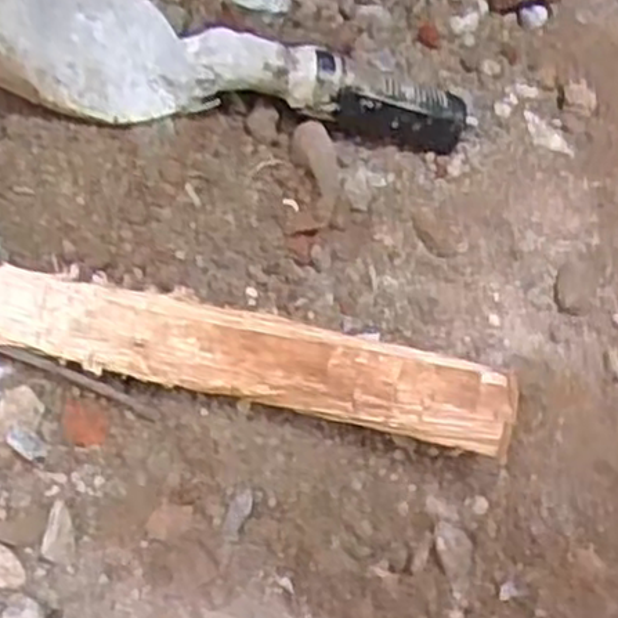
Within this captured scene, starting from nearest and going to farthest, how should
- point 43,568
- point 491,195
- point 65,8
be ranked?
point 43,568 → point 65,8 → point 491,195

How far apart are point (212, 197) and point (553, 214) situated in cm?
18.8

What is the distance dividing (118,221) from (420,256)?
0.150m

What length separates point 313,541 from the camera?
0.438 metres

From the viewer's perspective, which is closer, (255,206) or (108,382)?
(108,382)

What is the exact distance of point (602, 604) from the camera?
0.465 meters

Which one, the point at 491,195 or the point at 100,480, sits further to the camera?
the point at 491,195

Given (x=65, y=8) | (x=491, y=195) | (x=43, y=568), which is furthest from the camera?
(x=491, y=195)

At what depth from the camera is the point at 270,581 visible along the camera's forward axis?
1.390 ft

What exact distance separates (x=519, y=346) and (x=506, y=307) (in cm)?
2.2

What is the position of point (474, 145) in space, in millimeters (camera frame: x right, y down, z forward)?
(90, -88, 555)

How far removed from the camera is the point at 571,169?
56.5cm

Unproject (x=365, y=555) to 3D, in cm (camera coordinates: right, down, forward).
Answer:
(2.5, 10.9, 45.0)

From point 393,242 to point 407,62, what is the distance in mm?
121

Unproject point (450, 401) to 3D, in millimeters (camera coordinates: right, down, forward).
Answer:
(60, 39, 432)

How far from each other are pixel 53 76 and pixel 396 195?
6.88 inches

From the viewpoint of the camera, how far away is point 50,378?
1.472ft

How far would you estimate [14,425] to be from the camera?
1.440ft

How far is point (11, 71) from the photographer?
18.30 inches

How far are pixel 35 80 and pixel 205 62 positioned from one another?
7.6 cm

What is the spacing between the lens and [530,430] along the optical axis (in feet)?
1.611

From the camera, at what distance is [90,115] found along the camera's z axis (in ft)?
1.572

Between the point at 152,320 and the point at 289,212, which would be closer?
the point at 152,320
